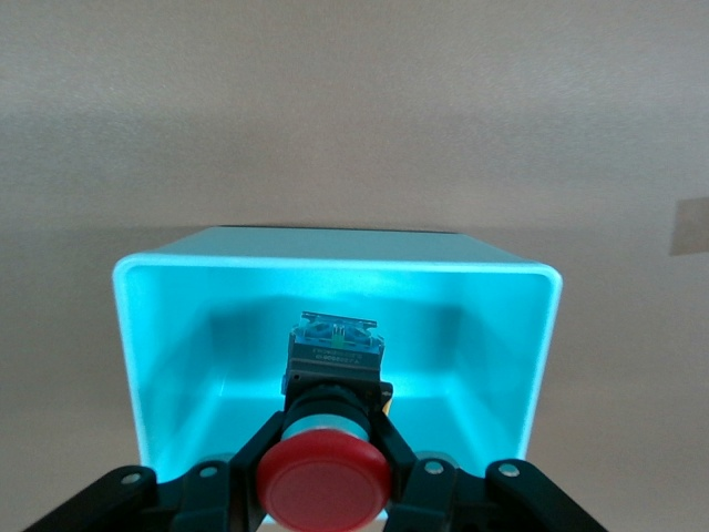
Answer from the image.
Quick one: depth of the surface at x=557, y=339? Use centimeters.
It's roughly 24.3 centimeters from the lens.
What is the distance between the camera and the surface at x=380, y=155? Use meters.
Approximately 0.202 meters.
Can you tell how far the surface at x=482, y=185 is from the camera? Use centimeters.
21.0 centimeters from the camera.
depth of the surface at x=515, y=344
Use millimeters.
The depth is 174 millimeters.
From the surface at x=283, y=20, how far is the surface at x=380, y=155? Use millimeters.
I'd say 70 millimeters.
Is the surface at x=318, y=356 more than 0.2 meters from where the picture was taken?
No
